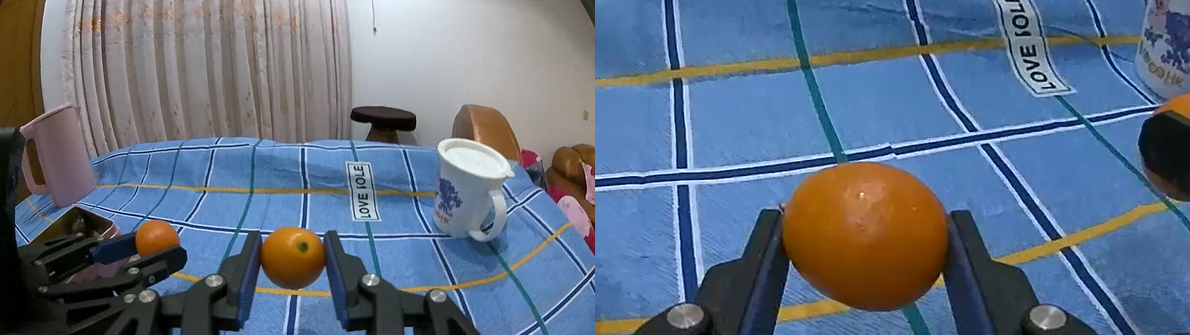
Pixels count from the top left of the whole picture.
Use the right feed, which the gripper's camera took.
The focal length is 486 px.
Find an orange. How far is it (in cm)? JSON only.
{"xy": [864, 235], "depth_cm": 10.0}
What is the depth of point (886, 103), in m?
0.27
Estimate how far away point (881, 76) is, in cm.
29.2
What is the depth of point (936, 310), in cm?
16.8
